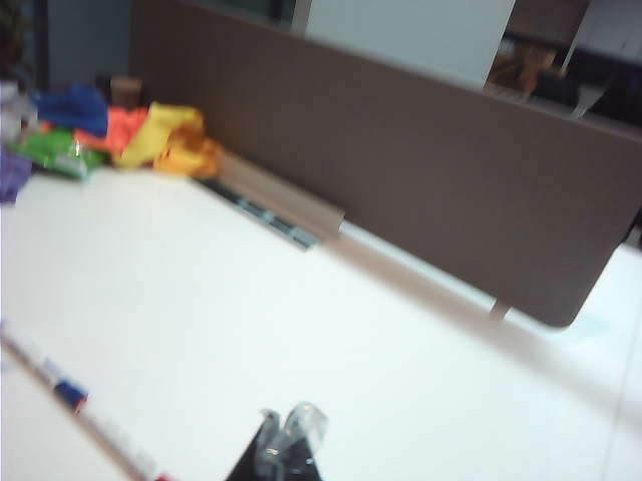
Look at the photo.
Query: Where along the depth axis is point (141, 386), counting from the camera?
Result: 47.3 centimeters.
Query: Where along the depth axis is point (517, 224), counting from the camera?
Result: 70.2 centimeters.
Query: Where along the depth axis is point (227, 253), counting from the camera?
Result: 74.7 centimeters.
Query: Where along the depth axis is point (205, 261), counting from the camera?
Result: 71.3 centimeters.
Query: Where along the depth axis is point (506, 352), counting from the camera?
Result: 67.7 centimeters.
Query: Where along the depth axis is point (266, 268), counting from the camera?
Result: 73.3 centimeters.
